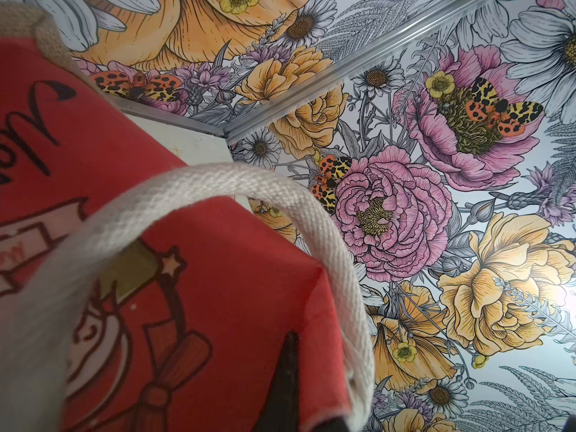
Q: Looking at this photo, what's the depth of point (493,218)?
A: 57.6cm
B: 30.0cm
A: A
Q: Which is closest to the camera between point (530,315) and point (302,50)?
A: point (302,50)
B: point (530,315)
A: A
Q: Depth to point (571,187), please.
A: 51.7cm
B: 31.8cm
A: A
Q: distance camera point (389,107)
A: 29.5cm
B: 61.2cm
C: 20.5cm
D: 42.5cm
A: B
